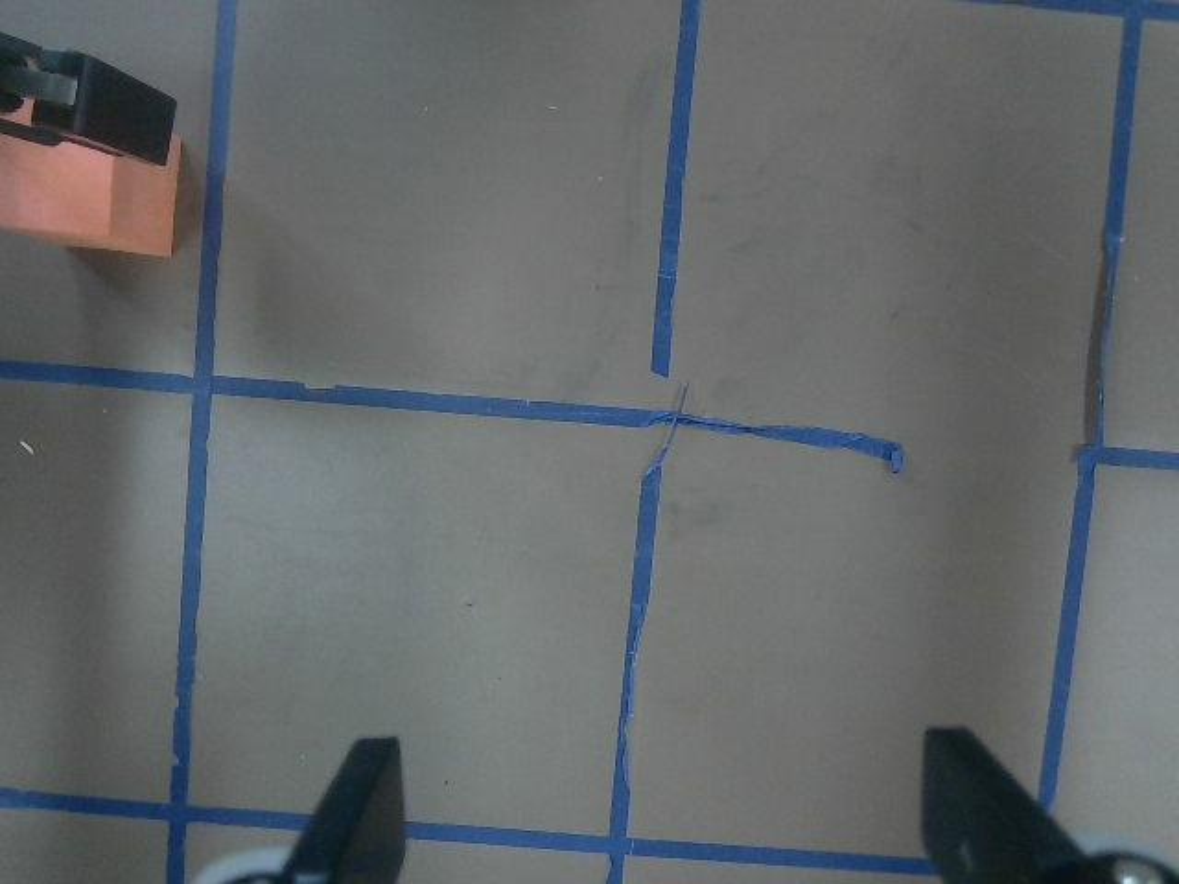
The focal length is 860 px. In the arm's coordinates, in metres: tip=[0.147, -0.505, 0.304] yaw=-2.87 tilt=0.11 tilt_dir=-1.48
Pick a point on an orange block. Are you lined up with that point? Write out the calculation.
Orange block: pixel (70, 194)
Where the gripper would land: (610, 553)
Offset right in the image ~ -0.248 m
Offset up in the image ~ 0.180 m
Image right, in the arm's axes = (cos(yaw), sin(yaw)) = (cos(-2.87), sin(-2.87)) = (-0.963, -0.268)
Image up, in the arm's axes = (-sin(yaw), cos(yaw)) = (0.268, -0.963)
Move = offset right * image right + offset up * image up = -0.248 * (-0.963, -0.268) + 0.180 * (0.268, -0.963) = (0.287, -0.107) m
Goal = tip + move = (0.147, -0.505) + (0.287, -0.107) = (0.434, -0.612) m
Distance to move = sqrt(0.287**2 + (-0.107)**2) = 0.306 m
Lined up (within 0.02 m)? 0.306 >= 0.02, so no
